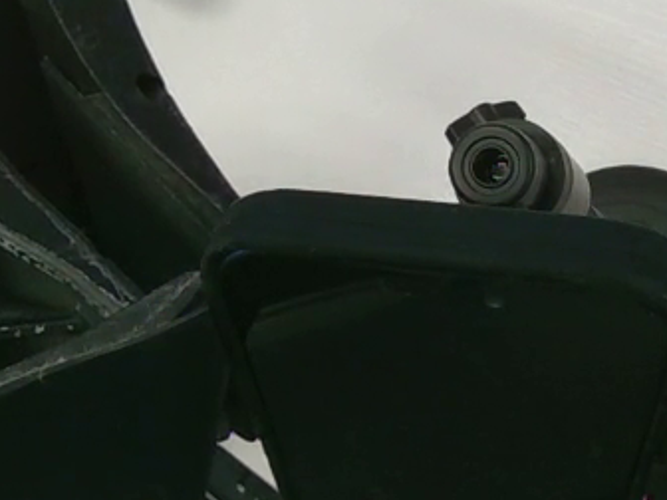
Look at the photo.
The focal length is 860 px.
Question: Compare the depth of the spot at [116, 215] and the spot at [626, 233]. Which is farther?
Options: the spot at [626, 233] | the spot at [116, 215]
Answer: the spot at [116, 215]

Question: Depth of the spot at [364, 40] from the viewer?
Options: 50.2 cm | 97.0 cm
Answer: 50.2 cm

Question: Which object, the spot at [594, 491] or the spot at [652, 336], has more distance to the camera?
Options: the spot at [594, 491] | the spot at [652, 336]
Answer: the spot at [594, 491]

Question: Distance of the spot at [421, 100] from the lens?
Options: 47.8 cm | 6.6 cm | 24.7 cm | 12.8 cm
Answer: 47.8 cm

Question: Guess how far the spot at [556, 437] is from the lens.
Options: 116.9 cm | 56.4 cm | 13.1 cm | 27.2 cm
Answer: 13.1 cm

Question: how far the spot at [626, 233] from the spot at [594, 491]
Options: 14.9 cm | 4.7 cm | 8.4 cm
Answer: 4.7 cm

Question: how far is it the spot at [421, 100] to the spot at [556, 437]
Options: 36.5 cm | 51.1 cm
Answer: 36.5 cm

